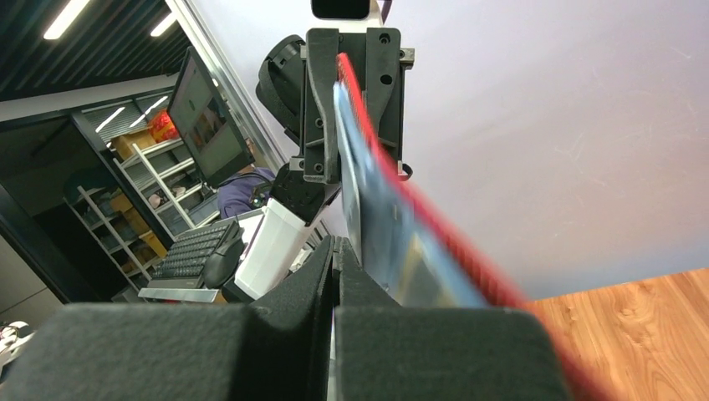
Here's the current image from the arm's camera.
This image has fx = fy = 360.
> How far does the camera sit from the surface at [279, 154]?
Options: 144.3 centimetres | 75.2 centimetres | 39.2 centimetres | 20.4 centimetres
75.2 centimetres
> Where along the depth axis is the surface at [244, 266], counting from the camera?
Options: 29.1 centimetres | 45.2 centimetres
45.2 centimetres
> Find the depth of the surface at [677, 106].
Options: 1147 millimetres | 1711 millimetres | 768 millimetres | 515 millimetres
515 millimetres
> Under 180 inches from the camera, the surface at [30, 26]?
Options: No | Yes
Yes
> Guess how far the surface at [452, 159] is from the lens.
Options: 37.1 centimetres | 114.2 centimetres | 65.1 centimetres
65.1 centimetres
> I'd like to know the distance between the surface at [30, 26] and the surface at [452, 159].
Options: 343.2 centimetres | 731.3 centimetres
343.2 centimetres
